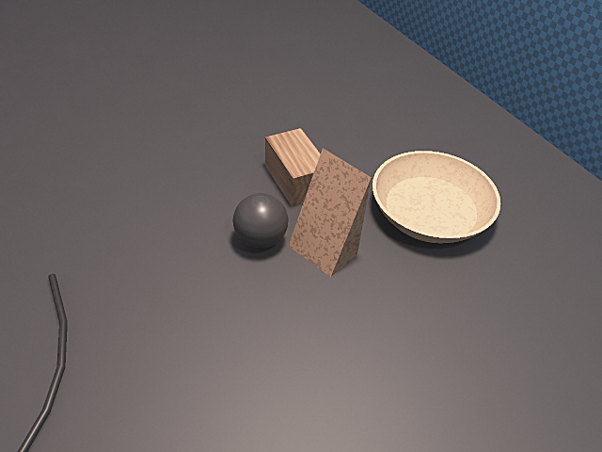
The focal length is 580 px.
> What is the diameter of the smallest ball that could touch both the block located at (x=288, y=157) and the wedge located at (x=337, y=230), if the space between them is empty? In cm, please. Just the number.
2.4
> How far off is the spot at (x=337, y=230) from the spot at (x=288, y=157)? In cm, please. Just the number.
8.3
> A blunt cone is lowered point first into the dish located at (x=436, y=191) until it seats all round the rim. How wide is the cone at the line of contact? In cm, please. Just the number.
9.3
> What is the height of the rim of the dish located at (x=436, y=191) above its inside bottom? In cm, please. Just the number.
1.7
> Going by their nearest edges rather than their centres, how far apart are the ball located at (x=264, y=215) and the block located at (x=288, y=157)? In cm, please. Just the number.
2.2
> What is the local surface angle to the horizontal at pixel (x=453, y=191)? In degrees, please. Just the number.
1
